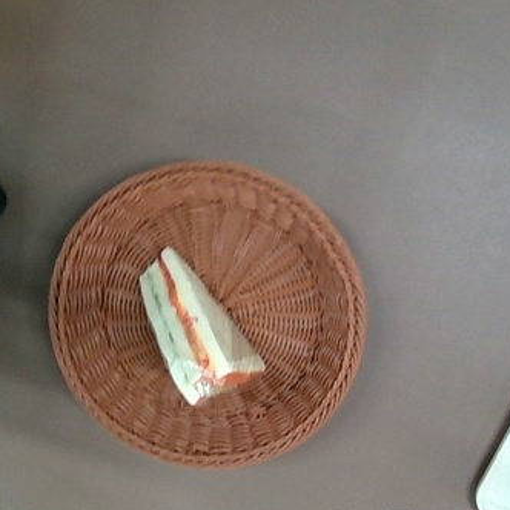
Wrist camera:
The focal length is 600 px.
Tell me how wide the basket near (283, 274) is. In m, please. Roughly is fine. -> Measured across, the basket near (283, 274) comes to 0.29 m.
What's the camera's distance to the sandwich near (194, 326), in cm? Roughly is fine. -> Along the camera's viewing axis, the sandwich near (194, 326) is 51 cm out.
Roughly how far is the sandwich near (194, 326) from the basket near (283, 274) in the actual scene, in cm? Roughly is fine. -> The sandwich near (194, 326) and the basket near (283, 274) are 11 cm apart.
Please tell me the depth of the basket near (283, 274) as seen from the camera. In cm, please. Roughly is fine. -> Measured from the camera, the basket near (283, 274) is 58 cm away.
